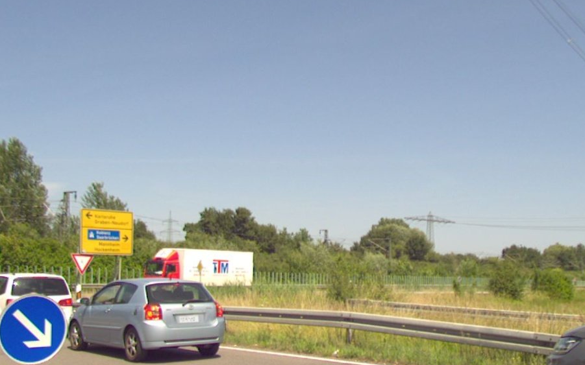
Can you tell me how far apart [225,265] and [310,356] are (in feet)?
126

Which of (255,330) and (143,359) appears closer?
(143,359)

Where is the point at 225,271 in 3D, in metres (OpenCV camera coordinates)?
(-5.15, 6.70, 49.70)

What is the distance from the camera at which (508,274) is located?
51.8 m

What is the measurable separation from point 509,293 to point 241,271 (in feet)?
71.2

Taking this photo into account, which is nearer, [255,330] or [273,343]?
[273,343]

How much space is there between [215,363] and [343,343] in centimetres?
265

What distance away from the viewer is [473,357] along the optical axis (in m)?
9.59

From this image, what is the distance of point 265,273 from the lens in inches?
2758

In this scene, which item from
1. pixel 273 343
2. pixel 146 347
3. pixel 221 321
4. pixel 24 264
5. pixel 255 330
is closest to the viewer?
pixel 146 347

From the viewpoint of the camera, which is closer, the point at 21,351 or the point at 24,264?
the point at 21,351

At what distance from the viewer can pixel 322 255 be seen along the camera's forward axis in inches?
3125

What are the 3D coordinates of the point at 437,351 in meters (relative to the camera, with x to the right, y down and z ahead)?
(2.47, 2.79, 10.70)

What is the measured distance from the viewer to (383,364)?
1055 centimetres

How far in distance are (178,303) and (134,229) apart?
14.0 meters

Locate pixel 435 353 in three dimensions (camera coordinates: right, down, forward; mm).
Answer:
(2383, 2751, 10469)

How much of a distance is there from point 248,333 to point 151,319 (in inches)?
201

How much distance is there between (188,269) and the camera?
46.8m

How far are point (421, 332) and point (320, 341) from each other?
3.83 metres

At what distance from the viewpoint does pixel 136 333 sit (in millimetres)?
10888

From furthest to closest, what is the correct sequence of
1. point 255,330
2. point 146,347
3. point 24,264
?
point 24,264 > point 255,330 > point 146,347

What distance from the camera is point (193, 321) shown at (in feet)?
36.7

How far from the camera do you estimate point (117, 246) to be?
24131 mm
